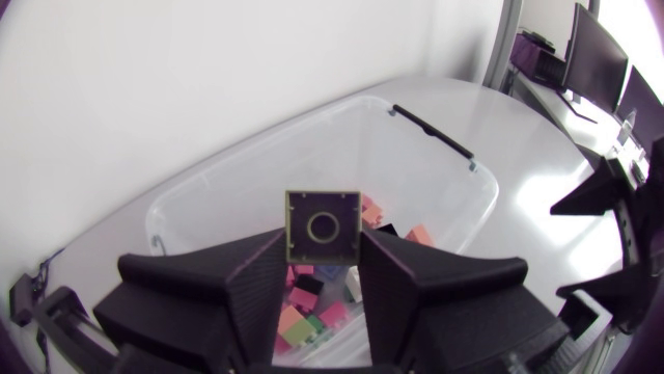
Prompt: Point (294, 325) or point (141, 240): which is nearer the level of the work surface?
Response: Point (141, 240)

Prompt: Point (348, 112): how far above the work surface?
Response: 16.9 centimeters

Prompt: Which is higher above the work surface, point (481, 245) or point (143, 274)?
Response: Point (143, 274)

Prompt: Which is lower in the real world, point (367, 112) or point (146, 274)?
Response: Point (367, 112)

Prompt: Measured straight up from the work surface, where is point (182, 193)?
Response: 17.5 centimeters

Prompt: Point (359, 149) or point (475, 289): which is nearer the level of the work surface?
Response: Point (359, 149)

